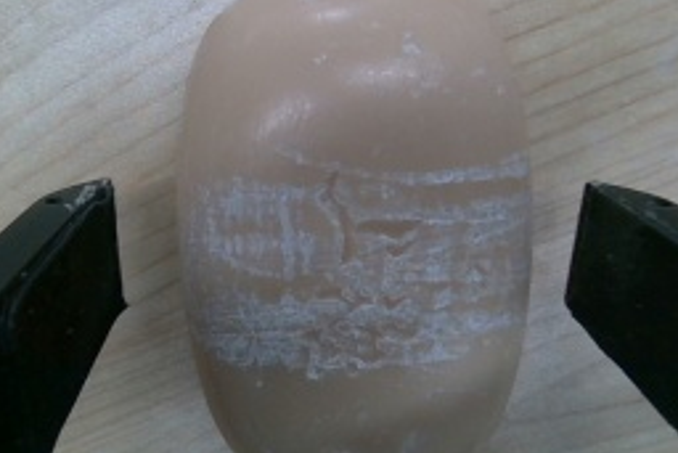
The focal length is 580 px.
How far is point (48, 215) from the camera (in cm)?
7.9
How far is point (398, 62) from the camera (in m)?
0.07
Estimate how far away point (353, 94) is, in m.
0.07
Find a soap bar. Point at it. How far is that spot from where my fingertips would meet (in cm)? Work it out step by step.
Where the fingertips would meet: at (337, 214), depth ≈ 11.2 cm
Soap bar: at (356, 231), depth ≈ 7.4 cm
Ahead = object depth - fingertip depth = 7.4 - 11.2 = -3.8 cm
Right of the fingertips ≈ -0.1 cm
Down from the fingertips ≈ 0.2 cm
Straight-line distance = √(ahead² + right² + down²) = √((-3.8)² + (-0.1)² + 0.2²) = 3.8 cm
